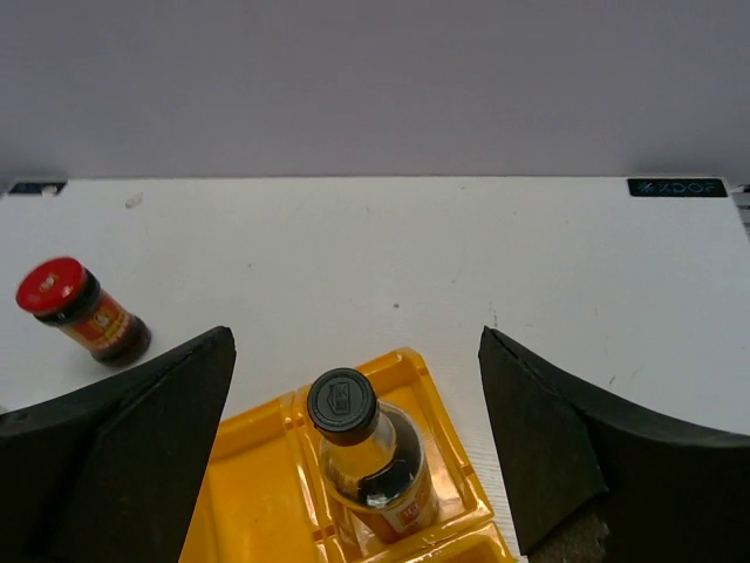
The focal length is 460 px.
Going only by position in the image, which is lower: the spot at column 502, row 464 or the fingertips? the spot at column 502, row 464
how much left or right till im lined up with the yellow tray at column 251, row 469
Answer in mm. left by 114
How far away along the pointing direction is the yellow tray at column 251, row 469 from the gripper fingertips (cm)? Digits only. 6.1
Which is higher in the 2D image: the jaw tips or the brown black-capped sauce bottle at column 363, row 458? the jaw tips
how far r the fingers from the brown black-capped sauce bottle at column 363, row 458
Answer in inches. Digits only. 4.6
